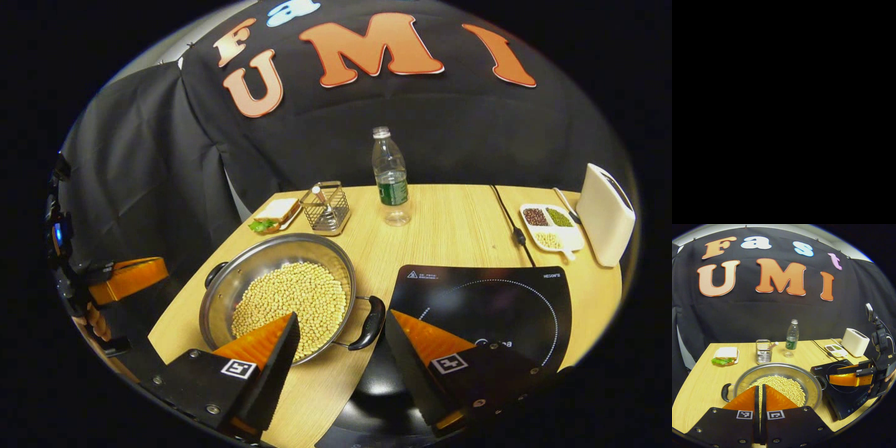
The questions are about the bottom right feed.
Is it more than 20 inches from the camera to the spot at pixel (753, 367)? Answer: no
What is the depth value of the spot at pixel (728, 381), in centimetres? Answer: The spot at pixel (728, 381) appears at a camera distance of 31 centimetres.
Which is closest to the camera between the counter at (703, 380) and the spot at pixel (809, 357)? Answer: The counter at (703, 380) and the spot at pixel (809, 357) differ in depth, and the closer of them is the counter at (703, 380).
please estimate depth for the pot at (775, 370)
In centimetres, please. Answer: The distance from the camera to the pot at (775, 370) is 38 centimetres.
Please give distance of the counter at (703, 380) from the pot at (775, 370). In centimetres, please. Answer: Between the counter at (703, 380) and the pot at (775, 370), the distance is 31 centimetres.
